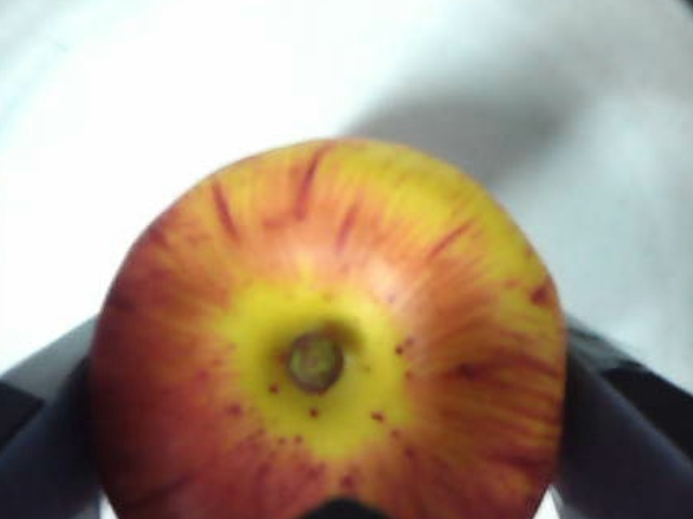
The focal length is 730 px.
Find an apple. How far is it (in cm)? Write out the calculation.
Position in the image: (330, 326)
Endpoints: (91, 350), (563, 350)
Apparent span = 563 - 91 = 472 px
True span ≈ 6.3 cm
Depth = focal length · true span / apparent span = 730 · 6.3 / 472 = 9.7 cm
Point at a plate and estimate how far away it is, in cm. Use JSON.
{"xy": [200, 2], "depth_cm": 15.7}
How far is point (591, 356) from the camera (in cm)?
10.6
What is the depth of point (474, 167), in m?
0.16
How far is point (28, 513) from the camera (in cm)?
9.0
